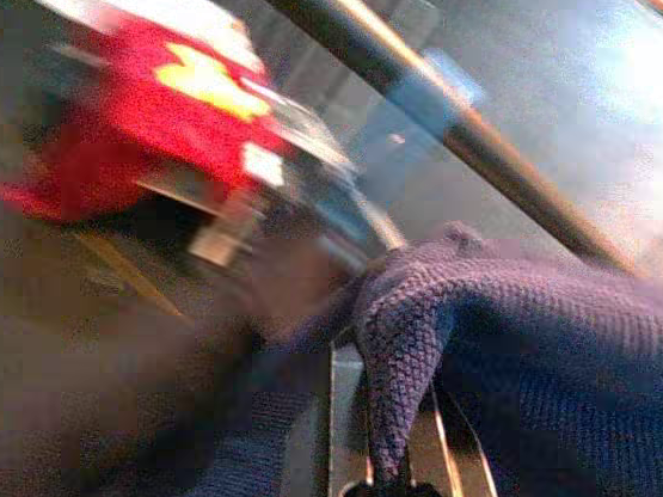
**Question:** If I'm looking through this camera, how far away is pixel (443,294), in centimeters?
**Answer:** 7.4

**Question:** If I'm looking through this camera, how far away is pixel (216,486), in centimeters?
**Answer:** 9.7

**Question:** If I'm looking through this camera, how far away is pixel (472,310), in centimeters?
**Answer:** 7.6

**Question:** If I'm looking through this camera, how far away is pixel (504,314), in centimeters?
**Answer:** 7.5

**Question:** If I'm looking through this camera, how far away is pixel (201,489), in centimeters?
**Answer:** 9.9

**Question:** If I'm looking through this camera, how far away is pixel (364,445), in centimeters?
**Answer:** 6.7

